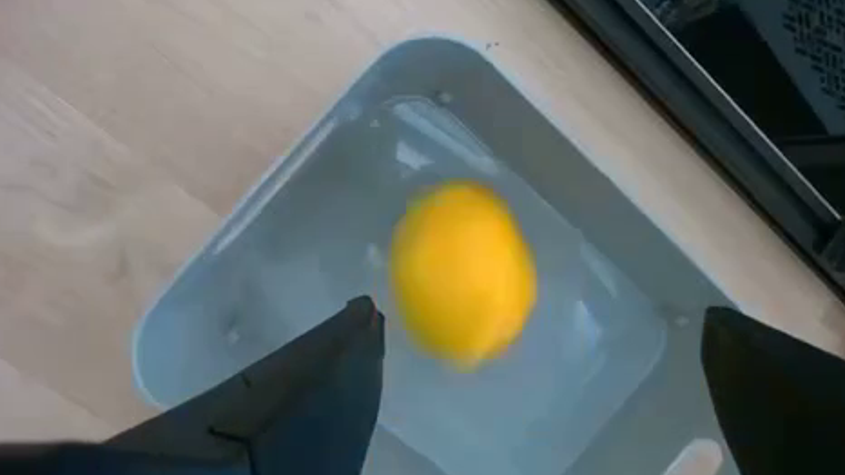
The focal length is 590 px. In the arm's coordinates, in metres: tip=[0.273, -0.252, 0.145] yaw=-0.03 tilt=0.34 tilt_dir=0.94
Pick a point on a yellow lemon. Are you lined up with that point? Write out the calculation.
Yellow lemon: at (465, 274)
Going straight down, the gripper lands at: (471, 254)
Gap right in the image ≈ -0.002 m
Gap up in the image ≈ -0.007 m
Image right, in the arm's axes = (cos(yaw), sin(yaw)) = (cos(-0.03), sin(-0.03)) = (1.000, -0.030)
Image up, in the arm's axes = (-sin(yaw), cos(yaw)) = (0.030, 1.000)
Move = gap right × image right + gap up × image up = -0.002 × (1.000, -0.030) + (-0.007) × (0.030, 1.000) = (-0.002, -0.007) m
New position = tip + move = (0.273, -0.252) + (-0.002, -0.007) = (0.271, -0.259) m
Length of the move = √((-0.002)² + (-0.007)²) = 0.007 m
Lined up (within 0.02 m)? 0.007 < 0.02, so yes
